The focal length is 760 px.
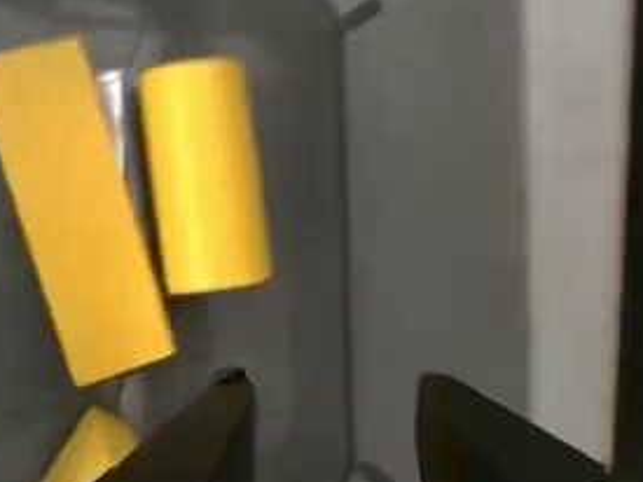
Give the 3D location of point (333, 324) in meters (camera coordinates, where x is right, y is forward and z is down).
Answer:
(0.003, 0.245, 0.027)

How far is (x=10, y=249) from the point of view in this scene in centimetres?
20.9

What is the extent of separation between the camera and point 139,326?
7.83 inches

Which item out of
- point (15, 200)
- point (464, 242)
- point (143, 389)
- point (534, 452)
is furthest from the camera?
point (464, 242)

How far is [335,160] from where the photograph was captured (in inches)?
9.72

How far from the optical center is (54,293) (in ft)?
0.65

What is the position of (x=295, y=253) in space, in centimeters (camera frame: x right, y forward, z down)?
(-0.9, 24.1, 0.4)

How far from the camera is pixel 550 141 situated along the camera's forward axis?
281 mm

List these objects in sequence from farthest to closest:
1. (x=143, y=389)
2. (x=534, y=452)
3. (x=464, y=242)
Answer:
(x=464, y=242)
(x=143, y=389)
(x=534, y=452)

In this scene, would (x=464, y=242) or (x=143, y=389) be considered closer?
(x=143, y=389)

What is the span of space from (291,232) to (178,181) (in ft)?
0.21

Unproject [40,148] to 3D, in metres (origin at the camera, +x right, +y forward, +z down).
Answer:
(-0.073, 0.194, -0.024)

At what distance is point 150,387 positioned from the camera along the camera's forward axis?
22.3cm

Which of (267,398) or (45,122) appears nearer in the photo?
(45,122)

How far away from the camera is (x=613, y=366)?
0.960 feet

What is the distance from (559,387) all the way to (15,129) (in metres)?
0.21

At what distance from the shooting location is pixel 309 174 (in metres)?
0.24

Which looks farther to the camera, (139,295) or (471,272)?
(471,272)

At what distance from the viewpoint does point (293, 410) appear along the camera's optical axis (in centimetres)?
24.0

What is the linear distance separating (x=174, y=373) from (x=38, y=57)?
98 mm

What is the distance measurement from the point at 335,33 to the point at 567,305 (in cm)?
13.0

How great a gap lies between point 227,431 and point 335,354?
0.16 metres
